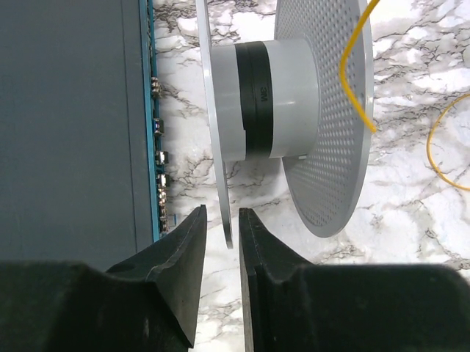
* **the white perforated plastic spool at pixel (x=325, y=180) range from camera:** 170 mm.
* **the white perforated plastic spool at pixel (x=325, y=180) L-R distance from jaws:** Right: 59 mm.
